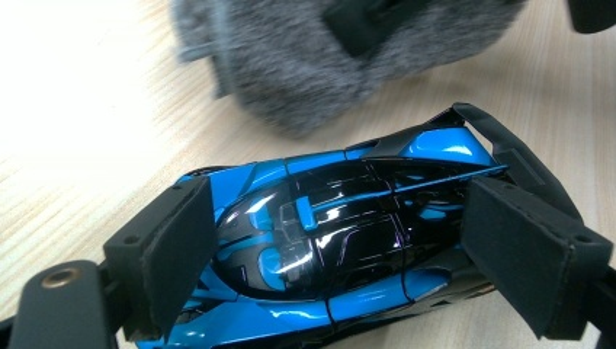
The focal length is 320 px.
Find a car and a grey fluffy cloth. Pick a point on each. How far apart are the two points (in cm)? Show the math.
Car: at (340, 259), depth ≈ 9.3 cm
Grey fluffy cloth: at (288, 70), depth ≈ 13.2 cm
Difference in the image plane ≈ 7.1 cm
Depth difference = 13.2 − 9.3 = 3.9 cm
Total distance = √(difference in the image plane² + depth difference²) = √(7.1² + 3.9²) = 8.1 cm
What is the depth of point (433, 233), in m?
0.100
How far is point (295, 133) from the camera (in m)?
0.161
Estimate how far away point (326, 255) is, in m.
0.093
